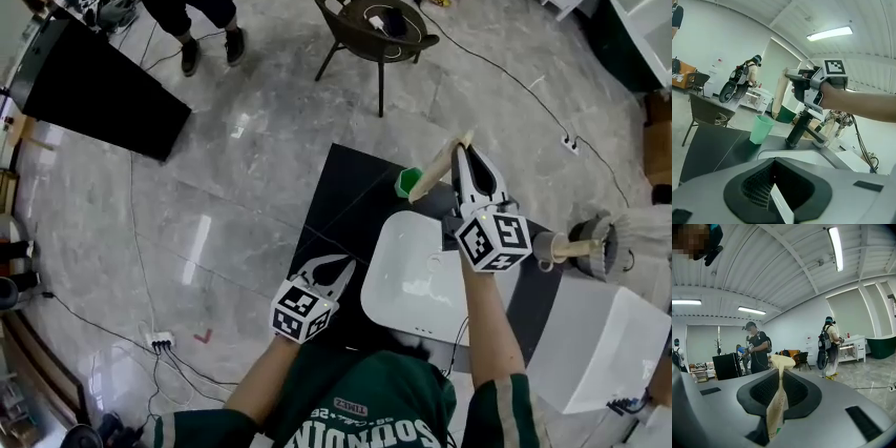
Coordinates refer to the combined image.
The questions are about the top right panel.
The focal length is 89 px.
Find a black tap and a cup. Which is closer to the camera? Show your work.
Black tap: pixel (799, 129), depth: about 40.0 cm
Cup: pixel (760, 128), depth: about 29.0 cm
Depths: 29.0 < 40.0
Closer: cup
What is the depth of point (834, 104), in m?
0.218
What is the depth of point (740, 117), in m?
2.170
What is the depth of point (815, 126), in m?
2.970
